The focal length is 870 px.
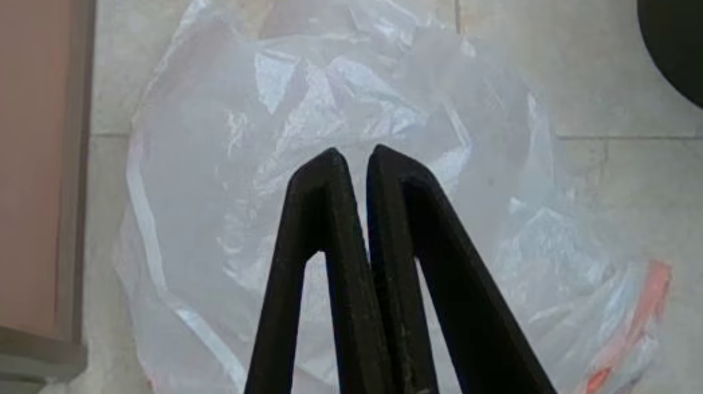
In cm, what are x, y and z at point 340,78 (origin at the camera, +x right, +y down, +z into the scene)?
(-0.9, -7.0, 52.0)

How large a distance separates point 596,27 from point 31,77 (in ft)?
1.504

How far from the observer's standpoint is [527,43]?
29.06 inches

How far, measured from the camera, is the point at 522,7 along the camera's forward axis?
2.453ft

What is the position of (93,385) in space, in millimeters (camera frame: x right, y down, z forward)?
(-190, 137, 625)

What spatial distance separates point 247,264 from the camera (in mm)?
518

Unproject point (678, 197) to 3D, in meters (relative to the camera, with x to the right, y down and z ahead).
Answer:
(0.256, 0.001, 0.715)

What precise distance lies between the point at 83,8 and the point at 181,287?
275mm

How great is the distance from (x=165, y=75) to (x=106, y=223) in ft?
0.647

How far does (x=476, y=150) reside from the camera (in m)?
0.610

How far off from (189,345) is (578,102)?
1.257ft

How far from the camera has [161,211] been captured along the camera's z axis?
19.75 inches

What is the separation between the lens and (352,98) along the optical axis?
20.53 inches

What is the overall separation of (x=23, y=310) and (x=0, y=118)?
0.388 ft

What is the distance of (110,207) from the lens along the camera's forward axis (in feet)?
2.234

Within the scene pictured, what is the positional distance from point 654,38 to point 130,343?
47.6cm

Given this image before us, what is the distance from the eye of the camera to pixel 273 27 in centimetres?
71.9

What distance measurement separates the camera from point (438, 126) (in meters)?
0.545
